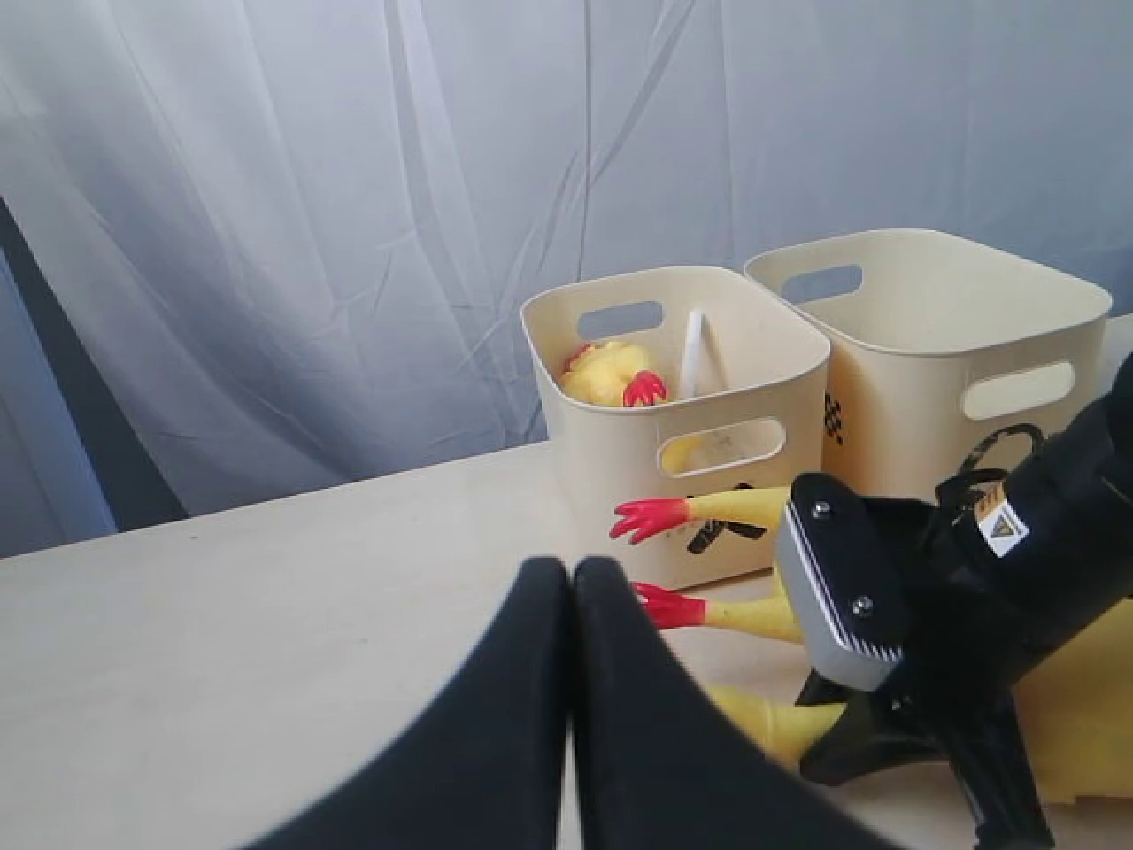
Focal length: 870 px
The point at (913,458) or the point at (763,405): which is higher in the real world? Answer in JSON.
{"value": "point at (763,405)"}
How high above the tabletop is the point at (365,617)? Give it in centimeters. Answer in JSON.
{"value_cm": 0.0}
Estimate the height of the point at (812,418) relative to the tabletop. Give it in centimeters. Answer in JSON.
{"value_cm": 11.2}
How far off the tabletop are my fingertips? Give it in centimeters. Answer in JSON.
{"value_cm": 28.8}
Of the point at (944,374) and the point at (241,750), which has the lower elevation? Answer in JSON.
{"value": "point at (241,750)"}
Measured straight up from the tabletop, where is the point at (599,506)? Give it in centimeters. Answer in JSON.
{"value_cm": 6.7}
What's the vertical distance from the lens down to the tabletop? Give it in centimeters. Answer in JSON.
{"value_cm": 36.6}
